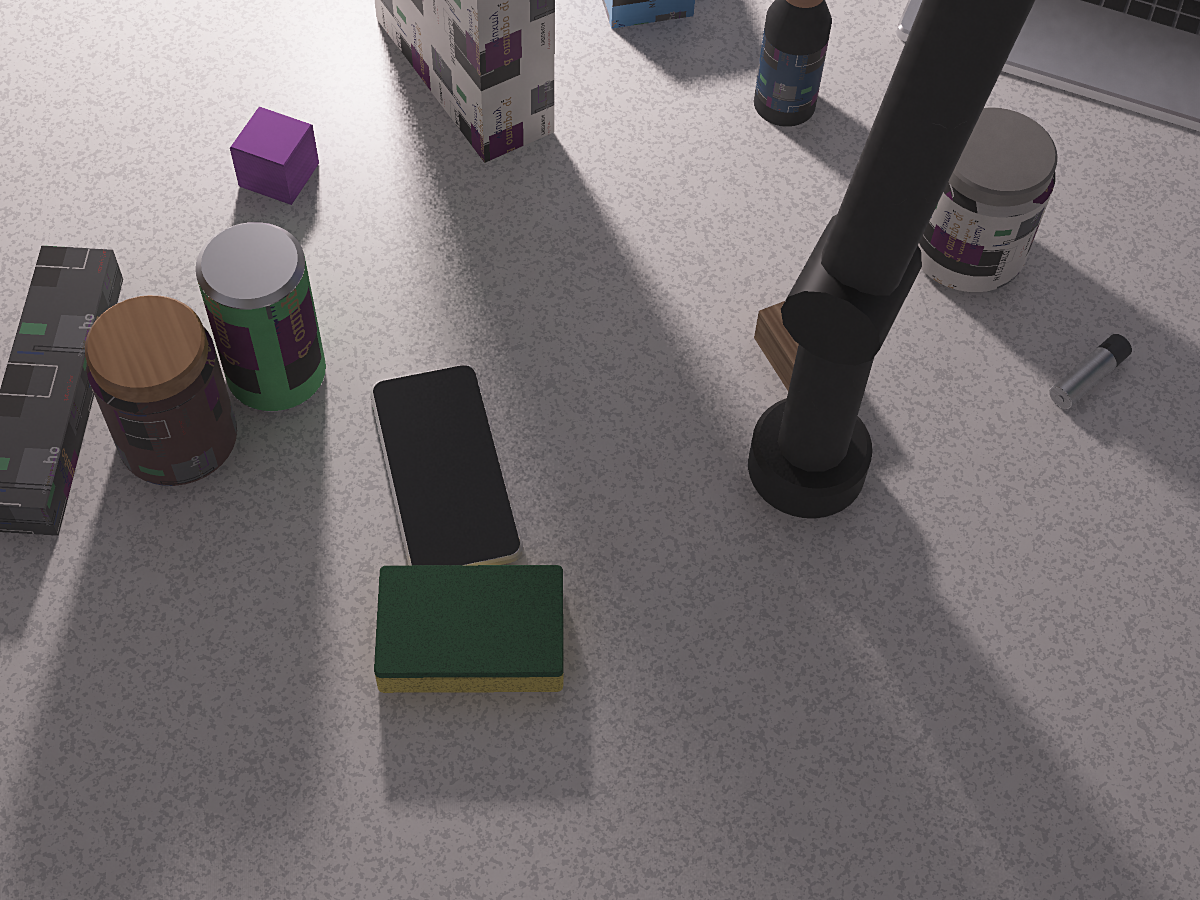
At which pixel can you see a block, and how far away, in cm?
(275,155), 117.8 cm

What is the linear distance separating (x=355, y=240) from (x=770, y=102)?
1.048ft

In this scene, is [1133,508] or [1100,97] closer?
[1133,508]

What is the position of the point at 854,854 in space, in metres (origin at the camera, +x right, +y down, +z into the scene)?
(0.145, 0.231, 0.972)

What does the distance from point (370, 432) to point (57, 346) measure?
0.684 ft

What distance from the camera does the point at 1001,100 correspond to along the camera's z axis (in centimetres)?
128.0

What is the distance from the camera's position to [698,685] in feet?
3.36

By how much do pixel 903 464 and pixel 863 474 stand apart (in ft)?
0.17

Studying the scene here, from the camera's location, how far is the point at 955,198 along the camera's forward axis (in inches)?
43.84

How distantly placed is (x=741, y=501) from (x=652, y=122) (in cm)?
32.7

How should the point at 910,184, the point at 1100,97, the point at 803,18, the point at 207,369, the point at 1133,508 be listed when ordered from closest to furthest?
1. the point at 910,184
2. the point at 207,369
3. the point at 1133,508
4. the point at 803,18
5. the point at 1100,97

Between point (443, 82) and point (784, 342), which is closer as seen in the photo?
point (784, 342)

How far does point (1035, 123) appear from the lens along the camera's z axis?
3.691 ft

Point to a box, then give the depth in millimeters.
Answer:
(50, 385), 1084 millimeters

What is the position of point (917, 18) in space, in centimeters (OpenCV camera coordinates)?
(14.2, -19.3, 75.9)

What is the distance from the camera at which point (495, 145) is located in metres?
1.23

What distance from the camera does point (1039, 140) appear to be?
1117mm

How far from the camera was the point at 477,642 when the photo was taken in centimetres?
100.4

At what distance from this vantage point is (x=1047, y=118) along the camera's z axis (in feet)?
4.17
